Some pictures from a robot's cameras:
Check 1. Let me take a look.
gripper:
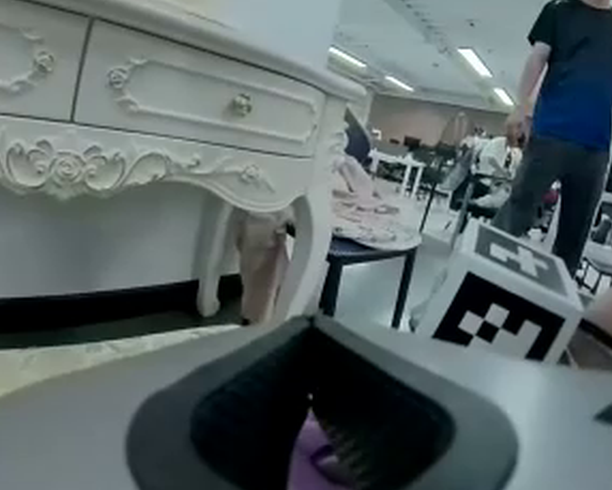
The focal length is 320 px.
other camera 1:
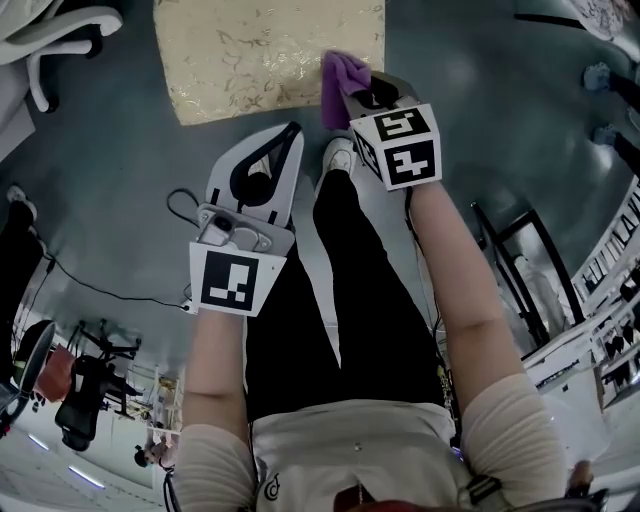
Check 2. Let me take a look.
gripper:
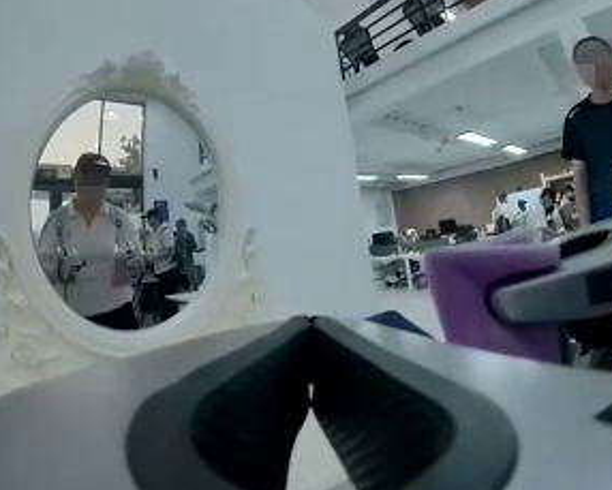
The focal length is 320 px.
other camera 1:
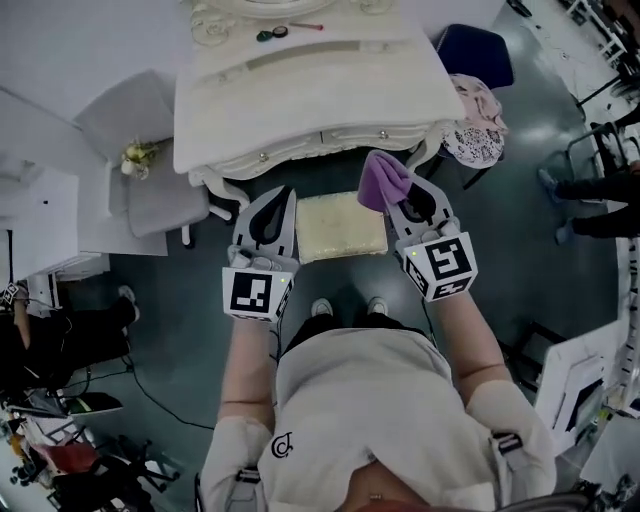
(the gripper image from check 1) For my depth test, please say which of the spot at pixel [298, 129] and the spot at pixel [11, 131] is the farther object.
spot at pixel [298, 129]

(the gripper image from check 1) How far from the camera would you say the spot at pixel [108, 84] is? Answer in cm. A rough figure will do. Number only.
29

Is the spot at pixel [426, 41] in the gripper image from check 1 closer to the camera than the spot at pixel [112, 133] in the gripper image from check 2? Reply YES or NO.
NO.

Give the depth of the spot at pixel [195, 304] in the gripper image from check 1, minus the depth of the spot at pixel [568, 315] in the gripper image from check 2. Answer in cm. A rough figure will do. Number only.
89

